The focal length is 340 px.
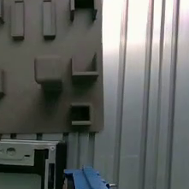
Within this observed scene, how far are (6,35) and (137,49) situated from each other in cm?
20.1

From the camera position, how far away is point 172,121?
1.728 ft

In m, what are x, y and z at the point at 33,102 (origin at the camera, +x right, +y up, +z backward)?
(-0.093, -0.013, -0.506)

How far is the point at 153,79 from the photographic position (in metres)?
0.532

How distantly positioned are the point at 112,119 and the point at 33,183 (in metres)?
0.204

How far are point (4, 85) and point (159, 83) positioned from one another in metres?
0.236

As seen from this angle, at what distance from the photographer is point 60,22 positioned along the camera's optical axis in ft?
1.717

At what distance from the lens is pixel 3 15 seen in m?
0.515

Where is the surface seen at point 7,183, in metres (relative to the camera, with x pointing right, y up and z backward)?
(-0.092, -0.093, -0.343)

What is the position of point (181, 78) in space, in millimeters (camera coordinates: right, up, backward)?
(133, 24, -535)

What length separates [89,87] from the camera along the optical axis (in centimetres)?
51.4

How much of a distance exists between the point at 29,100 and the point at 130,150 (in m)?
0.170

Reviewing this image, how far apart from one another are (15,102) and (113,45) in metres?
0.173

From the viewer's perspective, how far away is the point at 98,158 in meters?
0.510

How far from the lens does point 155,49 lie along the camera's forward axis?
1.764 ft

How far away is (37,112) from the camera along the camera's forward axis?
1.658 feet

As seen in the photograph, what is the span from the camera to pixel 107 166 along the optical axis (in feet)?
1.671
